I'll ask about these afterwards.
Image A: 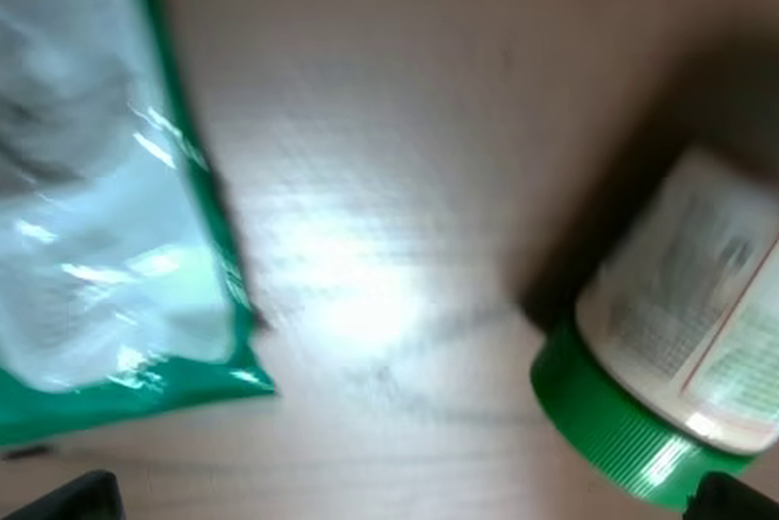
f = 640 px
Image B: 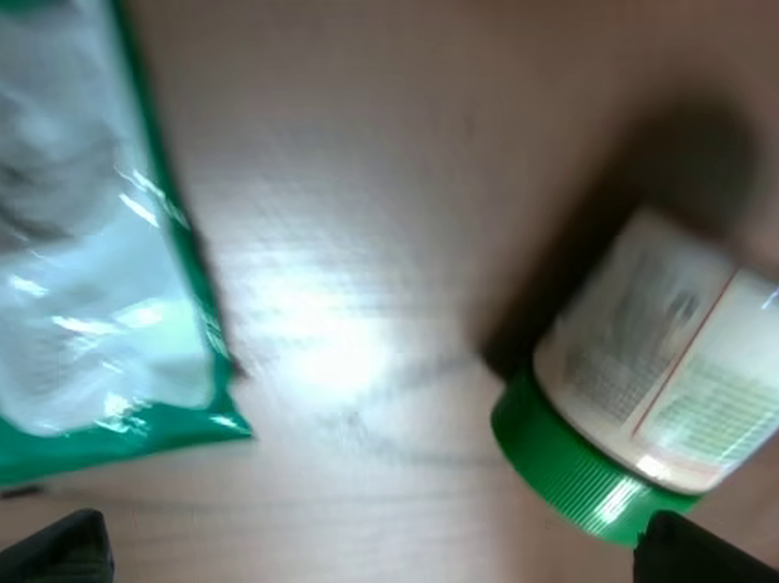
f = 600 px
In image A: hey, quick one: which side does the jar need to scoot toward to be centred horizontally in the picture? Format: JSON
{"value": "left"}
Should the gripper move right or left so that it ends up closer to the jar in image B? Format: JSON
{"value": "right"}
